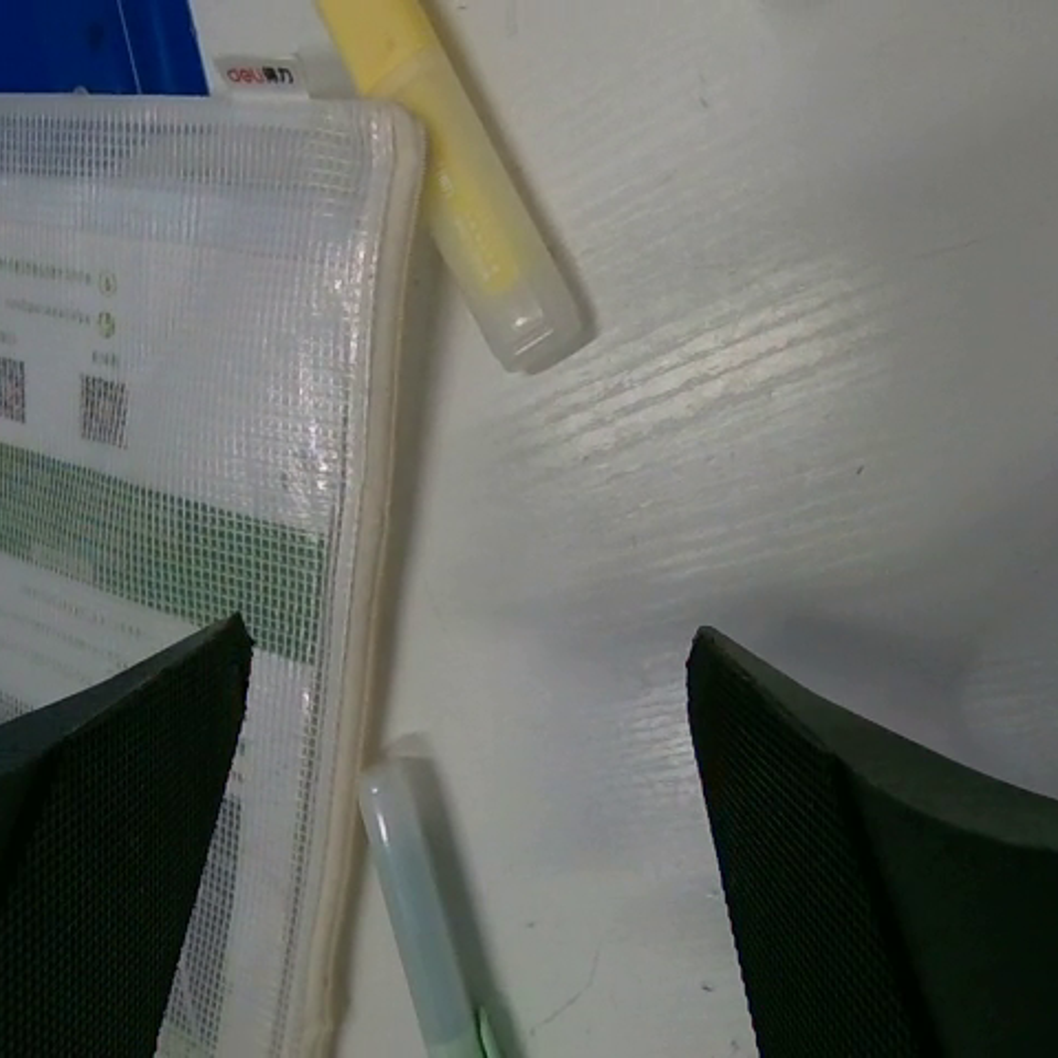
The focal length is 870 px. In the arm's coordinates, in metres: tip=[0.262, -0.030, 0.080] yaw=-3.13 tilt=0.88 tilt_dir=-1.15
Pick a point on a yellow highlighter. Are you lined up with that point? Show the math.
Yellow highlighter: pixel (457, 201)
Where the gripper would land if lowered vertically: (601, 584)
Gap right in the picture ≈ -0.032 m
Gap up in the picture ≈ 0.090 m
Picture right, in the arm's axes = (cos(yaw), sin(yaw)) = (cos(-3.13), sin(-3.13)) = (-1.000, -0.012)
Picture up, in the arm's axes = (-sin(yaw), cos(yaw)) = (0.012, -1.000)
Move = gap right × picture right + gap up × picture up = -0.032 × (-1.000, -0.012) + 0.090 × (0.012, -1.000) = (0.033, -0.090) m
Goal = tip + move = (0.262, -0.030) + (0.033, -0.090) = (0.295, -0.120) m
Length of the move = √(0.033² + (-0.090)²) = 0.096 m
Lined up (within 0.02 m)? 0.096 ≥ 0.02, so no
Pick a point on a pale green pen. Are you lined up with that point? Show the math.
Pale green pen: pixel (415, 904)
Where the gripper would land if lowered vertically: (601, 584)
Gap right in the picture ≈ -0.045 m
Gap up in the picture ≈ -0.088 m
Picture right, in the arm's axes = (cos(yaw), sin(yaw)) = (cos(-3.13), sin(-3.13)) = (-1.000, -0.012)
Picture up, in the arm's axes = (-sin(yaw), cos(yaw)) = (0.012, -1.000)
Move = gap right × picture right + gap up × picture up = -0.045 × (-1.000, -0.012) + (-0.088) × (0.012, -1.000) = (0.044, 0.089) m
Goal = tip + move = (0.262, -0.030) + (0.044, 0.089) = (0.306, 0.059) m
Length of the move = √(0.044² + 0.089²) = 0.099 m
Lined up (within 0.02 m)? 0.099 ≥ 0.02, so no
